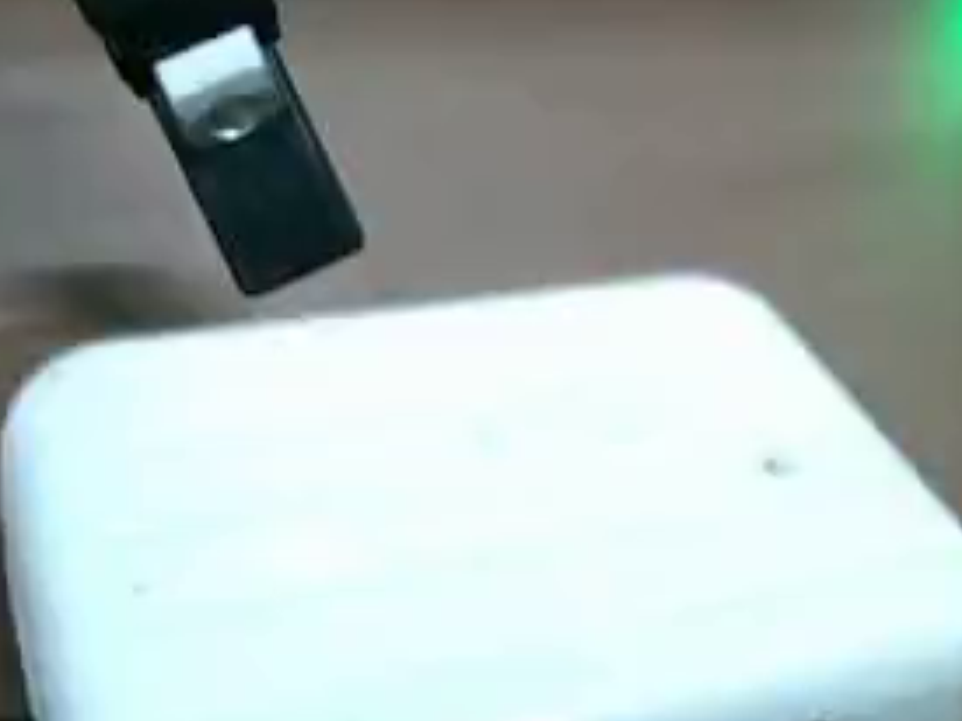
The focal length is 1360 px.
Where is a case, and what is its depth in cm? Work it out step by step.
Position in the image: (439, 624)
Edge pixels: (31, 706), (959, 527)
Apparent size = sqrt((959 - 31)^2 + (706 - 527)^2) = 945 px
Real size ≈ 10.0 cm
Distance = focal length * real size / apparent size = 1360 * 10.0 / 945 = 14.4 cm
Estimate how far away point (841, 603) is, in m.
0.143
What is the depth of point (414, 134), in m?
0.347
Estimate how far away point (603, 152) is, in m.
0.349
